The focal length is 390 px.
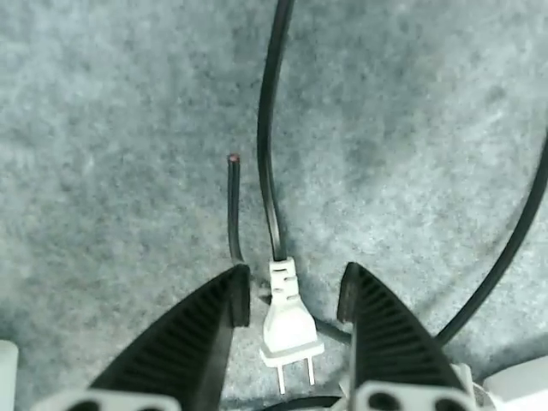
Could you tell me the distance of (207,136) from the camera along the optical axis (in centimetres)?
13.4

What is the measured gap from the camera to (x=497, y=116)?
147 mm

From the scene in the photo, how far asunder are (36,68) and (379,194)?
0.12 m

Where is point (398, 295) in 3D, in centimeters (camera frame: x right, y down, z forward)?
(4.8, 3.8, 16.2)

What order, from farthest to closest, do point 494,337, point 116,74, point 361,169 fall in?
point 494,337 → point 361,169 → point 116,74

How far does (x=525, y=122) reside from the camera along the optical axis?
0.491 feet

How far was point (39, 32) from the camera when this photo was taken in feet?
0.39

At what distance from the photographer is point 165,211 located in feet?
0.46

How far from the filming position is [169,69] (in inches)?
4.96

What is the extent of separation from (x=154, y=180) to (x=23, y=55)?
0.177 ft

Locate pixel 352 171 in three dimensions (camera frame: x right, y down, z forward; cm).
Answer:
(2.6, -1.3, 14.4)

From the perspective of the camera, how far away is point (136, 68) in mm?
125

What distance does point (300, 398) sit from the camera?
0.552 feet

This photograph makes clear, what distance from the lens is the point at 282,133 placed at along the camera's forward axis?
137 millimetres

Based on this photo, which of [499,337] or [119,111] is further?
[499,337]

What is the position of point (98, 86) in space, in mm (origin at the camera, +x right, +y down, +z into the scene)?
(-60, -38, 125)

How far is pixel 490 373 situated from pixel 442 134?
118 mm

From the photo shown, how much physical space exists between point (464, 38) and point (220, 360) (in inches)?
5.23

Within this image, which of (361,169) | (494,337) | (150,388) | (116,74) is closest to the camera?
(150,388)

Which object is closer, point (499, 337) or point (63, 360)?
point (63, 360)

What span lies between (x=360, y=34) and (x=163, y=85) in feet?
0.23

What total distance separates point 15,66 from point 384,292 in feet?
0.43

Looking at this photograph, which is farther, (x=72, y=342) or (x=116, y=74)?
(x=72, y=342)
